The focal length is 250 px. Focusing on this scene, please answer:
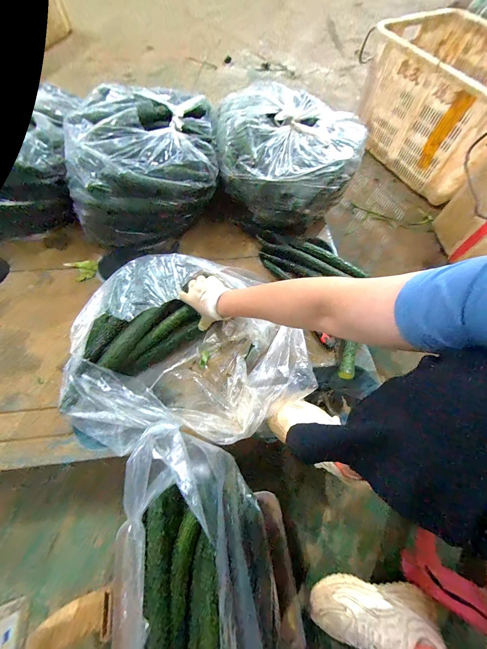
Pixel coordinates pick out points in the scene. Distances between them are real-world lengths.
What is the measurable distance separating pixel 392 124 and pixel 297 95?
0.56 meters

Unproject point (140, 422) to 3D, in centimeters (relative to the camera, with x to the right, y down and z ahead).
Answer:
(-20.4, 19.3, 48.7)

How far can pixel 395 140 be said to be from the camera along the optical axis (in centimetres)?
99.5

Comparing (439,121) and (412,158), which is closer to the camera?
(439,121)

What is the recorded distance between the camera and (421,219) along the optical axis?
979 mm

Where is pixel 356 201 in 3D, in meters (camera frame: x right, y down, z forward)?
(0.463, -0.505, 1.013)

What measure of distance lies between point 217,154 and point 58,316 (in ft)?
1.93

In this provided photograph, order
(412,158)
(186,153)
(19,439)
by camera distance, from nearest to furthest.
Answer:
(19,439)
(186,153)
(412,158)

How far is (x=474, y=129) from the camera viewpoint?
78.0cm

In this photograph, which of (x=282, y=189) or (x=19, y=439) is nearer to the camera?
(x=19, y=439)

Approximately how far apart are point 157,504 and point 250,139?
0.82 m

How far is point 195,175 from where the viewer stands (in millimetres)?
621

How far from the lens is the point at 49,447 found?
50.9 cm

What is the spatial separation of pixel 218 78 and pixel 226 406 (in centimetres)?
164.3

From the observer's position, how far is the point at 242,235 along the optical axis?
2.395 ft

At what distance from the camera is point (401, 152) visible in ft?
3.28

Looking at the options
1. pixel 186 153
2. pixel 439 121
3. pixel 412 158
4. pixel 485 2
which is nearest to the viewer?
pixel 186 153

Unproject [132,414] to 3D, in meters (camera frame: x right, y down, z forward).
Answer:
(-0.220, 0.177, 0.485)

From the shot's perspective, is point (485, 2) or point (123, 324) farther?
point (485, 2)

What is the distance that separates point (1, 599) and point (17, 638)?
0.36m

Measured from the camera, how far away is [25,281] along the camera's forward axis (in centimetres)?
66.9

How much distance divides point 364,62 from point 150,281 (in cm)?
138.1

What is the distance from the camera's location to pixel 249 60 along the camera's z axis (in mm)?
1359
